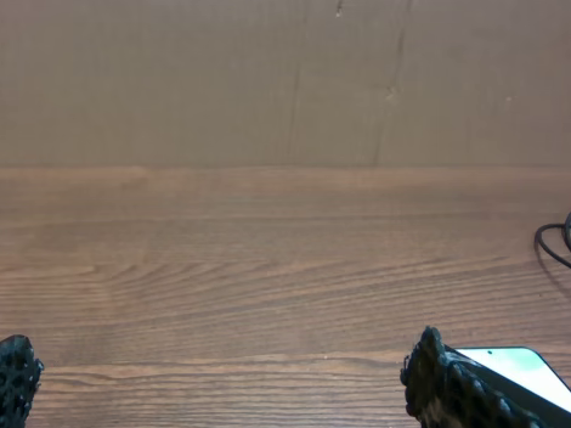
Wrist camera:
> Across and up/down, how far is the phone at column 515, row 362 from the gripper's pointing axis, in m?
0.217 meters right and 0.156 meters down
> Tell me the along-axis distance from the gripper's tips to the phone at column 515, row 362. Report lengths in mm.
Approximately 147 millimeters
